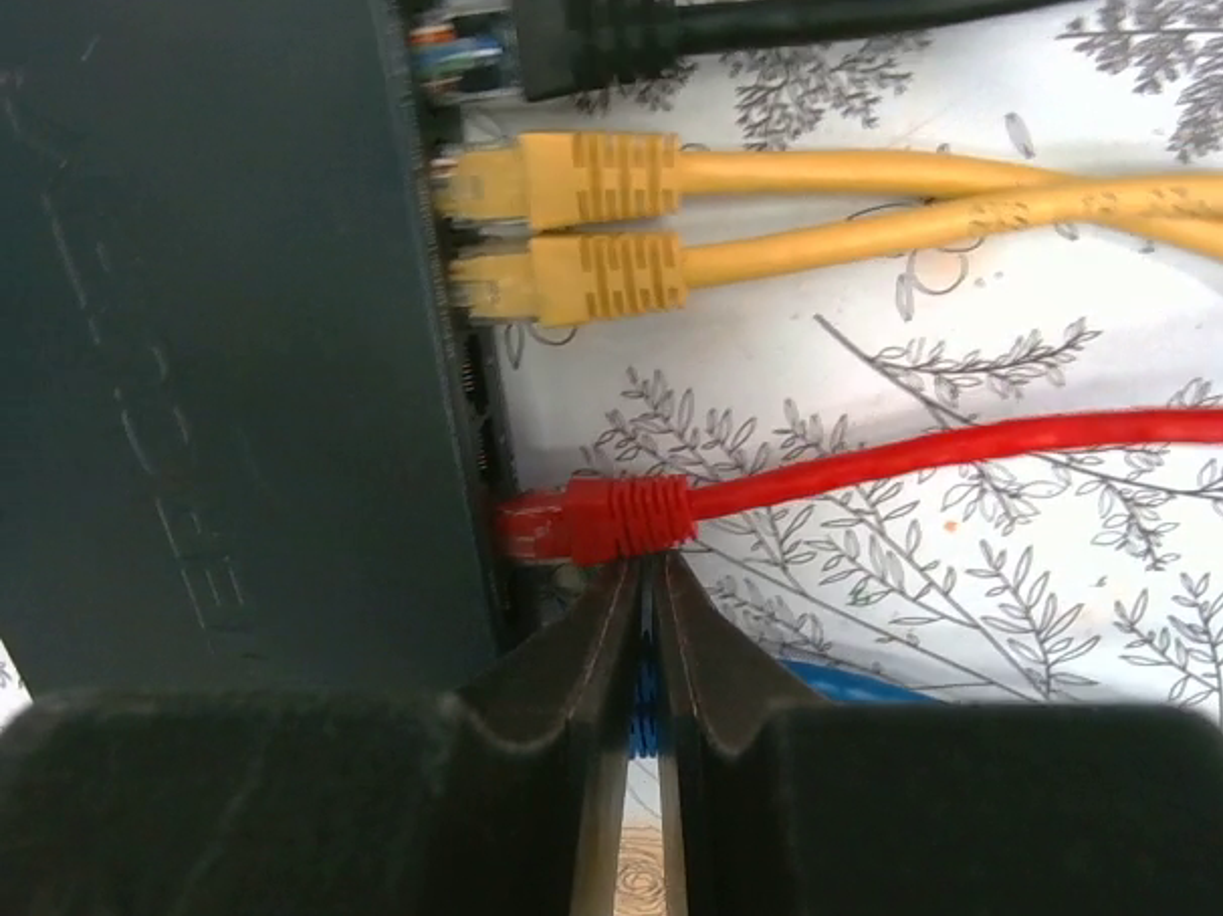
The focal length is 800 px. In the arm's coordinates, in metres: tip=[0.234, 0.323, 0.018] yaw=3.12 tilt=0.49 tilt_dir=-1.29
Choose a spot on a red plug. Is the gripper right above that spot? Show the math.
Red plug: pixel (606, 519)
Where the gripper would land: (639, 568)
Error right in the image ≈ -0.002 m
Error up in the image ≈ 0.017 m
Image right, in the arm's axes = (cos(yaw), sin(yaw)) = (cos(3.12), sin(3.12)) = (-1.000, 0.022)
Image up, in the arm's axes = (-sin(yaw), cos(yaw)) = (-0.022, -1.000)
Move = error right * image right + error up * image up = -0.002 * (-1.000, 0.022) + 0.017 * (-0.022, -1.000) = (0.002, -0.017) m
New position = tip + move = (0.234, 0.323) + (0.002, -0.017) = (0.236, 0.306) m
Length of the move = sqrt(0.002^2 + (-0.017)^2) = 0.017 m
Lined up (within 0.02 m)? 0.017 < 0.02, so yes
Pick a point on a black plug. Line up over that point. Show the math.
Black plug: pixel (606, 35)
Where the gripper would land: (639, 568)
Error right in the image ≈ -0.001 m
Error up in the image ≈ 0.087 m
Image right, in the arm's axes = (cos(yaw), sin(yaw)) = (cos(3.12), sin(3.12)) = (-1.000, 0.022)
Image up, in the arm's axes = (-sin(yaw), cos(yaw)) = (-0.022, -1.000)
Move = error right * image right + error up * image up = -0.001 * (-1.000, 0.022) + 0.087 * (-0.022, -1.000) = (-0.001, -0.087) m
New position = tip + move = (0.234, 0.323) + (-0.001, -0.087) = (0.233, 0.236) m
Length of the move = sqrt((-0.001)^2 + (-0.087)^2) = 0.087 m
Lined up already (within 0.02 m)? 0.087 >= 0.02, so no
